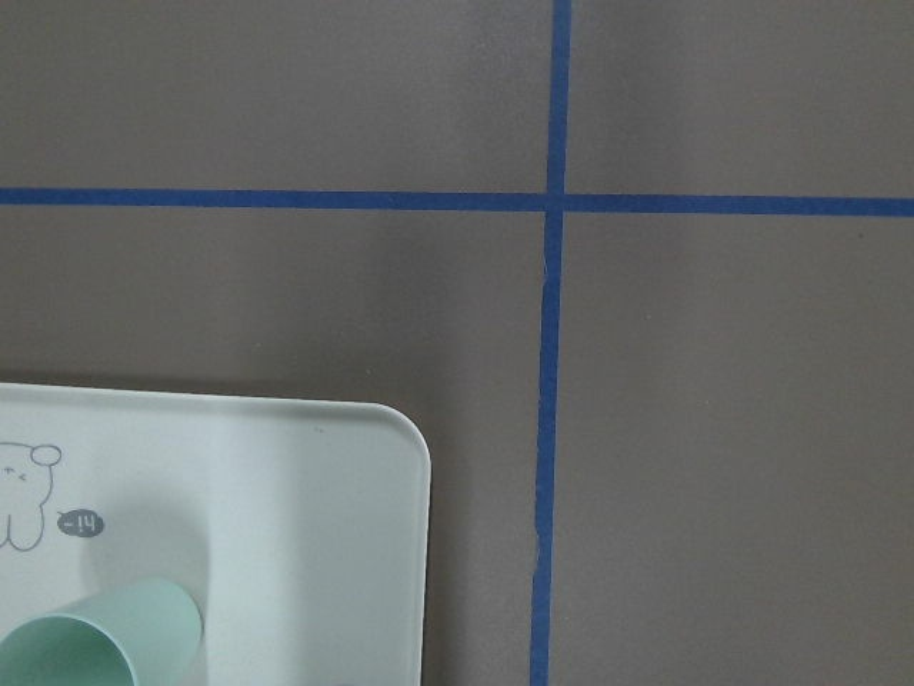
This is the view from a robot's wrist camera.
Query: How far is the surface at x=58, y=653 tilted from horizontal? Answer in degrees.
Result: 74 deg
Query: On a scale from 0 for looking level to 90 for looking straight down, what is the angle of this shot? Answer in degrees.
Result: 85 deg
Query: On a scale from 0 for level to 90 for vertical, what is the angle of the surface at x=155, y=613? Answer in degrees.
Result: 81 deg
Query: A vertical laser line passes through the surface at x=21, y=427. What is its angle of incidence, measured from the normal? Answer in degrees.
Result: 2 deg
